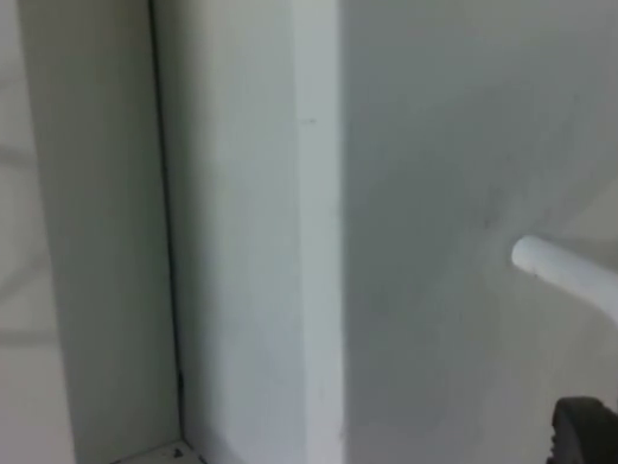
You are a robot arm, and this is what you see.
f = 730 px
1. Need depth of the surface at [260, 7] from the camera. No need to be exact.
Depth: 24 centimeters.
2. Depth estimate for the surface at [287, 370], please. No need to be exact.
About 26 centimeters.
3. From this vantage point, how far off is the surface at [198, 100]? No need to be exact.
Roughly 29 centimeters.
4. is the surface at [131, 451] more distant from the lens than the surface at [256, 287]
Yes
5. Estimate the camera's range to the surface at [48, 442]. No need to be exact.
It's about 27 centimeters away.
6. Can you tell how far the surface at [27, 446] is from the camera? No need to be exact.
It's about 27 centimeters away.
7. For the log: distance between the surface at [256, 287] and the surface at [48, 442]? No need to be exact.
Close to 9 centimeters.
